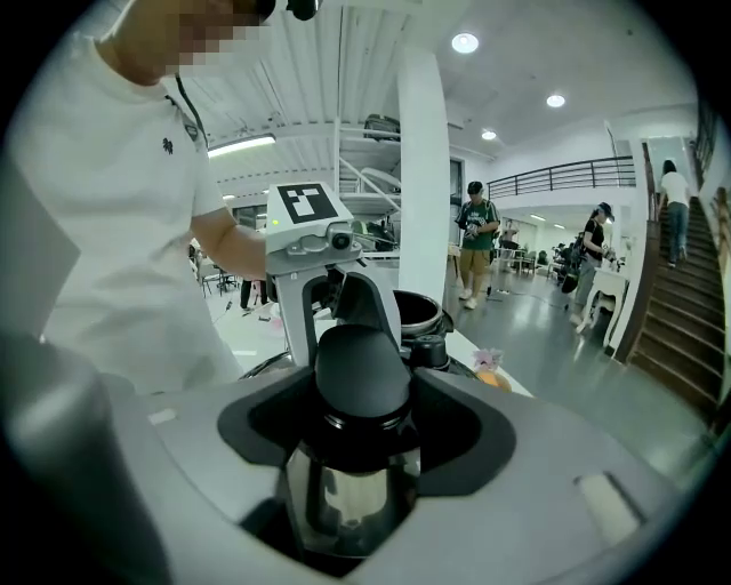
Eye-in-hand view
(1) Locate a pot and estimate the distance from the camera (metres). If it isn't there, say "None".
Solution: (x=417, y=311), 0.44 m
